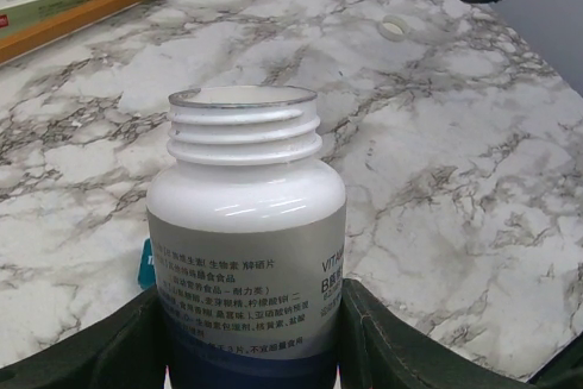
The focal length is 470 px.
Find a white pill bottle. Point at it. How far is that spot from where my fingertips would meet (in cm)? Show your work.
Where the fingertips would meet: pixel (255, 290), depth ≈ 14.9 cm
White pill bottle: pixel (245, 214), depth ≈ 9.9 cm
Forward = object depth - fingertip depth = 9.9 - 14.9 = -5.0 cm
Right of the fingertips ≈ 0.0 cm
Down from the fingertips ≈ -2.2 cm
Distance = sqrt(forward^2 + right^2 + down^2) = sqrt((-5.0)^2 + 0.0^2 + (-2.2)^2) = 5.5 cm
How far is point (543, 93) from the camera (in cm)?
63.4
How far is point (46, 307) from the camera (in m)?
0.34
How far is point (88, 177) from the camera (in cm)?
39.6
